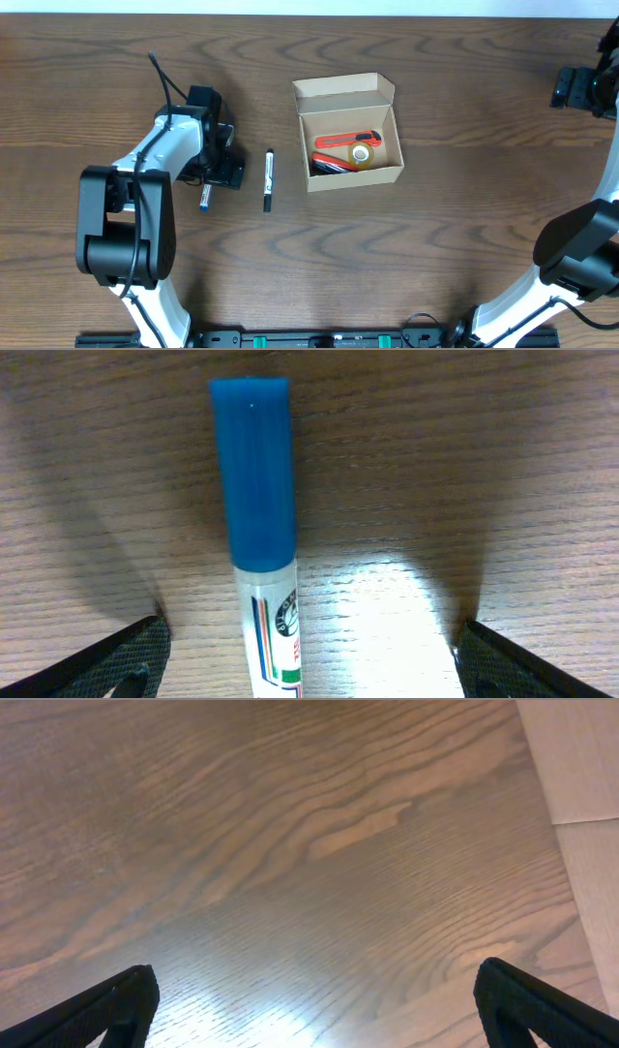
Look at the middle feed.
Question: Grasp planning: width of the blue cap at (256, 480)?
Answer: 0.014 meters

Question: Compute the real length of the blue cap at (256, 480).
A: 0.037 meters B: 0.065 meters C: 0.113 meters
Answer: A

